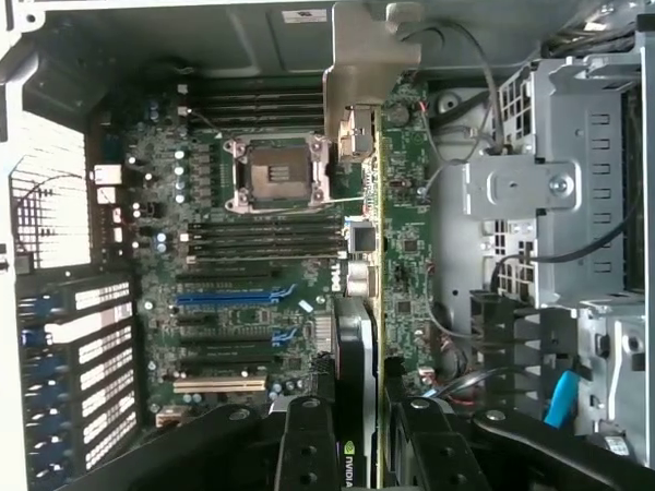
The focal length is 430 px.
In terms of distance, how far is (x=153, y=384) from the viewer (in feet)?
1.365

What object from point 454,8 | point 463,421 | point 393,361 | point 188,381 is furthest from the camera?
point 188,381

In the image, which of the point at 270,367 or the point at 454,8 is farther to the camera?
the point at 270,367

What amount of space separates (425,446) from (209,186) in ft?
1.180

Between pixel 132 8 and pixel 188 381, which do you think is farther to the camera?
pixel 188 381

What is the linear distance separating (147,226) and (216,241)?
0.067 m

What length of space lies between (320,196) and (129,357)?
0.231 metres

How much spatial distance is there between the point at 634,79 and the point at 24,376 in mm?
453

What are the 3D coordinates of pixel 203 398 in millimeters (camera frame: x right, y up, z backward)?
(-119, -147, -412)

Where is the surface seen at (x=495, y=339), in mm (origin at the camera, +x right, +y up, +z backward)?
(133, -75, -337)

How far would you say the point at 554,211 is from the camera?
1.079 ft

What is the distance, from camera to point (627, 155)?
0.326 metres

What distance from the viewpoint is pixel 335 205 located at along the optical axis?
0.408 meters

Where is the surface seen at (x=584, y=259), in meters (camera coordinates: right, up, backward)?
(0.199, -0.011, -0.327)

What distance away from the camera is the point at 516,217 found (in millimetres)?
327

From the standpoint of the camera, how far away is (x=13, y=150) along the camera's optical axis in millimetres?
275

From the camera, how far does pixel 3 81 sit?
10.75 inches

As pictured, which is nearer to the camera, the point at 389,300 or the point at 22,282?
the point at 22,282

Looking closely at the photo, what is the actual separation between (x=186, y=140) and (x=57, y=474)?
0.942 ft

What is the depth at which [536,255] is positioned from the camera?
332 millimetres

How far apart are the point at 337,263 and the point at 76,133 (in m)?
0.253

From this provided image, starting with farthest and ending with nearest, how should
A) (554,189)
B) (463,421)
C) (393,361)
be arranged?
(554,189)
(393,361)
(463,421)

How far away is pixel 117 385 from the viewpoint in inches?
14.71
